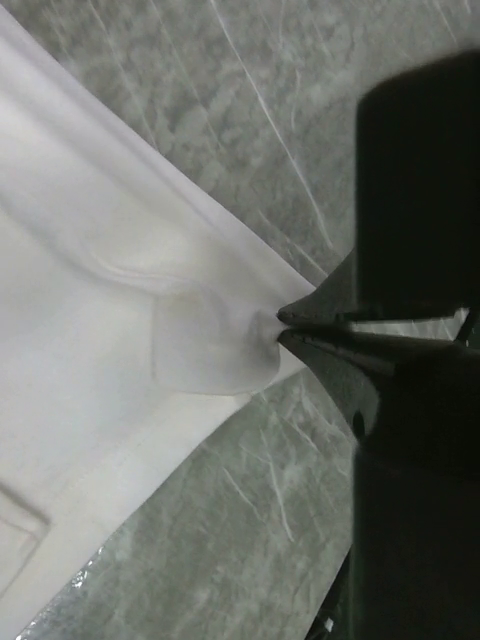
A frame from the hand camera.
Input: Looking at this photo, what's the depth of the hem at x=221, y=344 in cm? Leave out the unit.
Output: 18.3
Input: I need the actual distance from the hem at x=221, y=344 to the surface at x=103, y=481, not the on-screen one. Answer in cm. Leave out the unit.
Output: 7.5
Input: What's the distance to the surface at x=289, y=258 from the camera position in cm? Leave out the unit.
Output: 21.7
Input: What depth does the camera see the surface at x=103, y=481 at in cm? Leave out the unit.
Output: 15.6
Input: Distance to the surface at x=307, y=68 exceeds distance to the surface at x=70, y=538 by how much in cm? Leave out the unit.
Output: 10.8
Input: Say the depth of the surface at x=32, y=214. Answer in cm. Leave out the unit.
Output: 16.4
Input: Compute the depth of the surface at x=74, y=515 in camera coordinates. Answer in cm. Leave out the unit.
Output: 15.0
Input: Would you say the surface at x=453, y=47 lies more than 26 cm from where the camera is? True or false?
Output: true
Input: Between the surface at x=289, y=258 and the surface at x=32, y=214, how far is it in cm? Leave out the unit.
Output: 12.7
